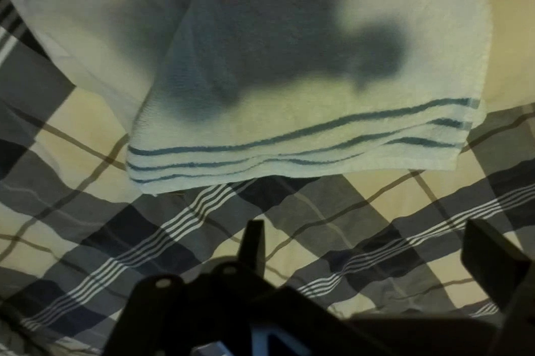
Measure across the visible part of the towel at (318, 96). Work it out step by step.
Physical size ≈ 27.7 cm
Endpoints: (146, 96), (480, 96)
Apparent size = 480 − 146 = 334 px
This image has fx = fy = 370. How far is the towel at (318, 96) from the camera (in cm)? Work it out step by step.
Distance from the camera = focal length × physical size ÷ apparent size = 370 × 27.7 ÷ 334 = 30.7 cm
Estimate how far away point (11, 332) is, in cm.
73.7
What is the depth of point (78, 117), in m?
0.426
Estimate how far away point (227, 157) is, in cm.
36.7
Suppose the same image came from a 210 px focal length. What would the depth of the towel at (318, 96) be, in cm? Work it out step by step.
Distance from the camera = focal length × physical size ÷ apparent size = 210 × 27.7 ÷ 334 = 17.4 cm
